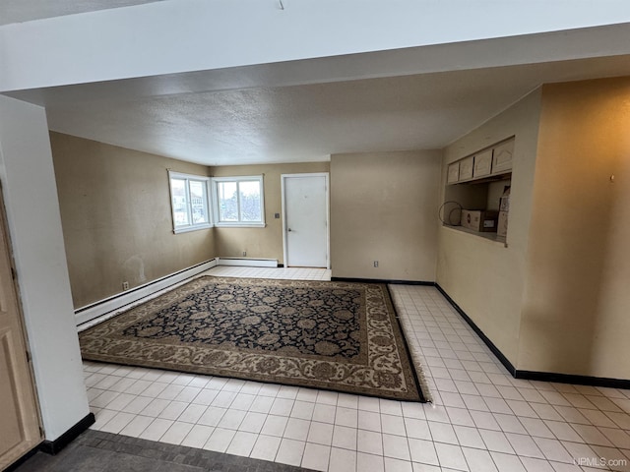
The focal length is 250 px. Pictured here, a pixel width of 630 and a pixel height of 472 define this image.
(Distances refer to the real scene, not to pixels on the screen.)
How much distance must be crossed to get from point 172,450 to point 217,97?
239 centimetres

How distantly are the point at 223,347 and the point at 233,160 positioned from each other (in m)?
3.60

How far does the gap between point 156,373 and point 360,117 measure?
2962 mm

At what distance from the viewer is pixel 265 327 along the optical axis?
112 inches

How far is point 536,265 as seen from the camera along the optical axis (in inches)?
75.7

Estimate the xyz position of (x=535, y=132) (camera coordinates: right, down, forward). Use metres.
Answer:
(1.62, -0.77, 1.86)

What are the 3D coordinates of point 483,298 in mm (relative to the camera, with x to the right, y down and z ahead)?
(1723, 638, 2564)

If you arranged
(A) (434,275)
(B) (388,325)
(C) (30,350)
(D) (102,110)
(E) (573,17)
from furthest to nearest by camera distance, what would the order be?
(A) (434,275) → (B) (388,325) → (D) (102,110) → (C) (30,350) → (E) (573,17)

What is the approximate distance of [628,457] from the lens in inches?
55.3

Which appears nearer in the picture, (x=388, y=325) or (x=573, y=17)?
(x=573, y=17)

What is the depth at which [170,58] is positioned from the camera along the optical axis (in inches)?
41.4

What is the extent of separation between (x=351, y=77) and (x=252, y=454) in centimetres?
206

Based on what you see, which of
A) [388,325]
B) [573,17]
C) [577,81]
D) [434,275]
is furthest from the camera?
[434,275]

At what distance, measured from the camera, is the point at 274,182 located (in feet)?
17.6

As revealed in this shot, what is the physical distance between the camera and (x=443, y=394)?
1.87 m

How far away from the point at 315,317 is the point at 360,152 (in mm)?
2696

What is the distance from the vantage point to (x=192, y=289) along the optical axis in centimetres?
412

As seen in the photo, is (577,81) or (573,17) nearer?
(573,17)

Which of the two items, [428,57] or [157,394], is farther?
[157,394]

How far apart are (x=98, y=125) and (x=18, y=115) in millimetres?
1553

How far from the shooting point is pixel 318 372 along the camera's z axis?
6.90 feet

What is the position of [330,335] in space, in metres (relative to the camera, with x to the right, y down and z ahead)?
(0.16, 1.06, 2.66)

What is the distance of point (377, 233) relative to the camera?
4.29 m
